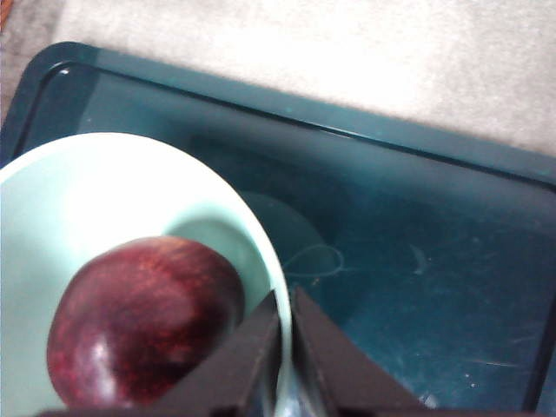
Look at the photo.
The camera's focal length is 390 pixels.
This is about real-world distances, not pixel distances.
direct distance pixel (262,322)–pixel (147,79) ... 13.5 cm
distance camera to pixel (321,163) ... 16.3 cm
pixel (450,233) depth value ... 14.8 cm
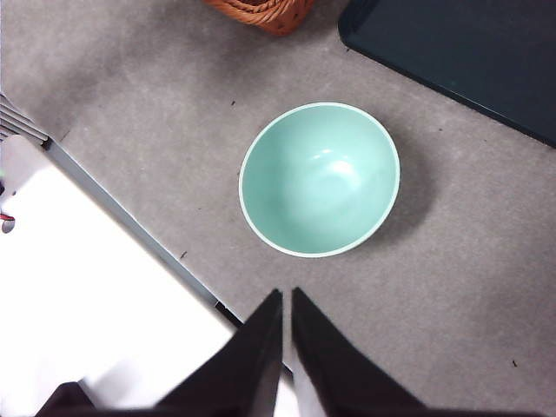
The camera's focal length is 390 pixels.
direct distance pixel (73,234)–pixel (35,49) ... 28.3 cm
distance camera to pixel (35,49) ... 51.7 cm
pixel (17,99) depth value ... 49.9 cm
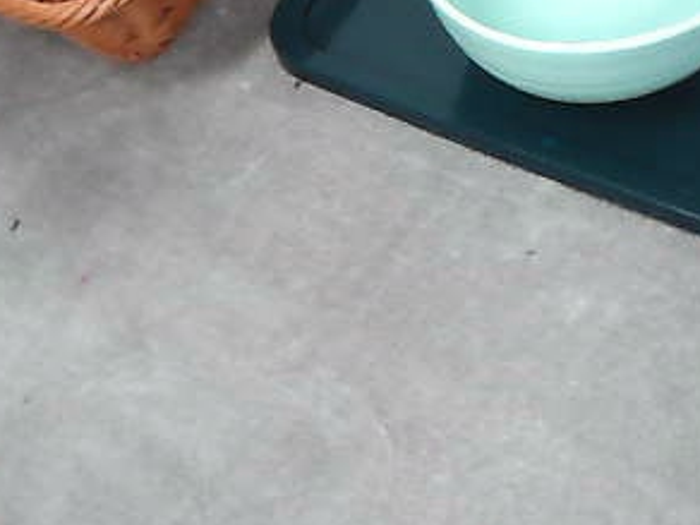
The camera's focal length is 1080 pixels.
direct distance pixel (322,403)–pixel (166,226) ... 9.8 cm
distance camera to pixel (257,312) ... 36.9 cm
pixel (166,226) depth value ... 39.7 cm
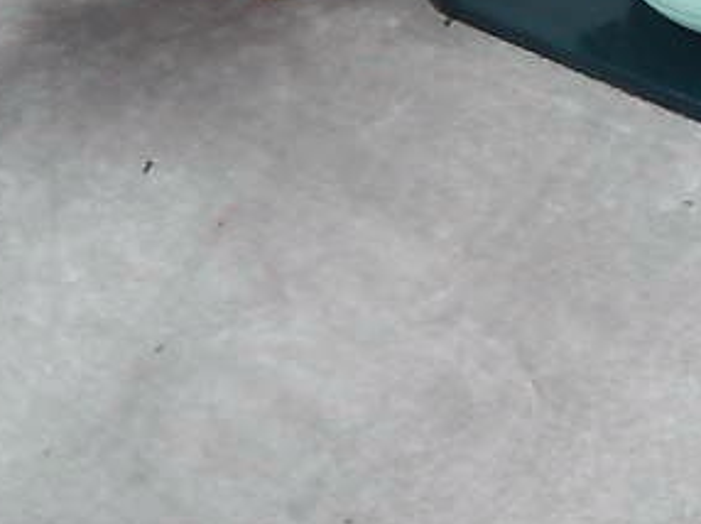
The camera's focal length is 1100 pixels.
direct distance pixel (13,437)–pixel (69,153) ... 11.5 cm
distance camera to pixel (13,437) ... 38.1 cm
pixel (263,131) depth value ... 41.1 cm
